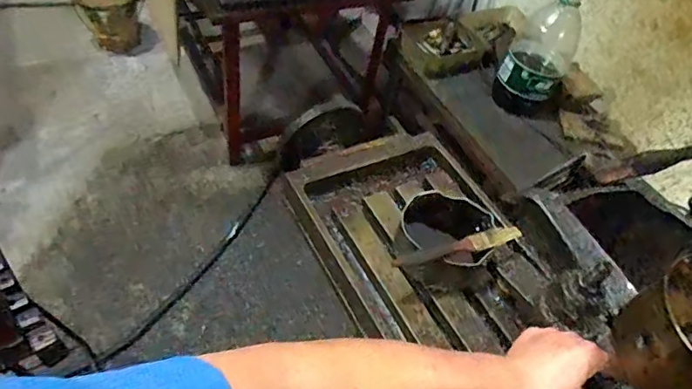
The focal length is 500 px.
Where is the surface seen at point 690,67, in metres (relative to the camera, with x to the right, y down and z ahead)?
(1.036, -0.381, 1.488)

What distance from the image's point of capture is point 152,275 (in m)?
1.58

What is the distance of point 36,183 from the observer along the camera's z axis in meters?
1.63

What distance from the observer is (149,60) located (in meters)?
2.21

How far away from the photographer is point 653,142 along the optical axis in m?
1.63

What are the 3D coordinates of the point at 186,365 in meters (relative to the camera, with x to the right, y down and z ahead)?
(-0.096, 0.102, 0.296)

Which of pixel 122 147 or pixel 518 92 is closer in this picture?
pixel 518 92

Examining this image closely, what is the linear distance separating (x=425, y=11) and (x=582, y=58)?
0.74m

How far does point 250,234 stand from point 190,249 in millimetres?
221

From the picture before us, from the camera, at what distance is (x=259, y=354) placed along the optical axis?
34.0 centimetres

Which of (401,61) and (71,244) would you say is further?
(401,61)

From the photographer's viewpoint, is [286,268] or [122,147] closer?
[286,268]

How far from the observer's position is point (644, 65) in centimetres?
158.9

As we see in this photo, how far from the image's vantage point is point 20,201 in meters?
1.59

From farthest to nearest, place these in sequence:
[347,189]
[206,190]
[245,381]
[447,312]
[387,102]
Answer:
1. [387,102]
2. [206,190]
3. [347,189]
4. [447,312]
5. [245,381]

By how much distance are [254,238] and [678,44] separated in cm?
142.0

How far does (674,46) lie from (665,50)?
2.5 cm

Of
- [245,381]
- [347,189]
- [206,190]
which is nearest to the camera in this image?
[245,381]

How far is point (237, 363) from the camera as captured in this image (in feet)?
1.08

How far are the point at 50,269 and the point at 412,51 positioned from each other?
1.40 m

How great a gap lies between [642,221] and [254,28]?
191.3 cm

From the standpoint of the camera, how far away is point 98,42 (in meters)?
2.07

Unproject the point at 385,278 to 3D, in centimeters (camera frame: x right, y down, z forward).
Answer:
(4.4, 9.4, 55.4)
